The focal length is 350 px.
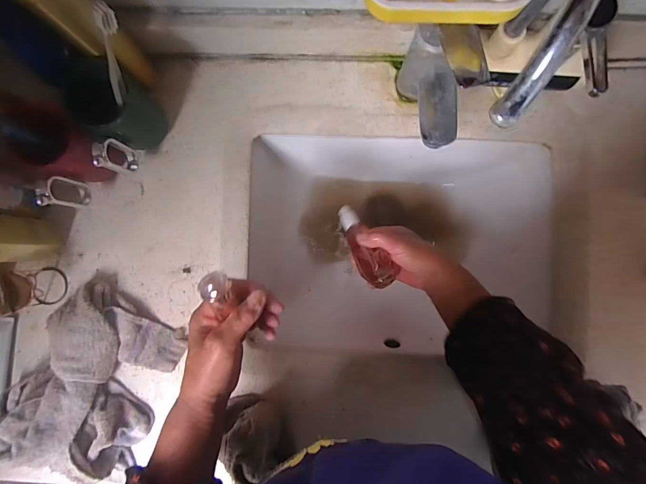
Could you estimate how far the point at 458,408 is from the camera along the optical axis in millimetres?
434

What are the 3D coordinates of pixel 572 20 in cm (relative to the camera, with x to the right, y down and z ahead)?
(14.3, -12.8, 20.2)

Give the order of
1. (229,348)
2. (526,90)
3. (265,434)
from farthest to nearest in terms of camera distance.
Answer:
(265,434) → (229,348) → (526,90)

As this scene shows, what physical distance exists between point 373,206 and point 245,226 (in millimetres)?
247

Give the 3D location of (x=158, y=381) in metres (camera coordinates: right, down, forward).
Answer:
(-0.217, 0.184, 0.462)

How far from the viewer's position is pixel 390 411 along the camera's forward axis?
447mm

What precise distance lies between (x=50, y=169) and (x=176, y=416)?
0.313m

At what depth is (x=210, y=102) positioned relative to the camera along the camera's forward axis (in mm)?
469

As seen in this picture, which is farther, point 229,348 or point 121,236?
point 121,236

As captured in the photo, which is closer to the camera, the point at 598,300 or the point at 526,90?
the point at 526,90

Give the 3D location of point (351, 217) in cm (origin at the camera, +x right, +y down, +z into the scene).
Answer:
(4.1, -3.5, 50.4)

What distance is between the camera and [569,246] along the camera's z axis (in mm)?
460

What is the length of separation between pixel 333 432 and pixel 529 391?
24.2 centimetres

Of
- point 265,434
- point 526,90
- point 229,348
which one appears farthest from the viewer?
point 265,434

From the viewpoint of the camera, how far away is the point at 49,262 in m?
0.466

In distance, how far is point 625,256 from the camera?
1.448 feet

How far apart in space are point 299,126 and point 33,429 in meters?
0.485

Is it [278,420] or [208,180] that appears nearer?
[278,420]

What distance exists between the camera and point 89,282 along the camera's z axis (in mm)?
450

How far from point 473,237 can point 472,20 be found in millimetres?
365

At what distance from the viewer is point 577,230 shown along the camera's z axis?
0.456 m

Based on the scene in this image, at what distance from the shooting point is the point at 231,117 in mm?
467

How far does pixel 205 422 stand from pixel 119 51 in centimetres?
41.9
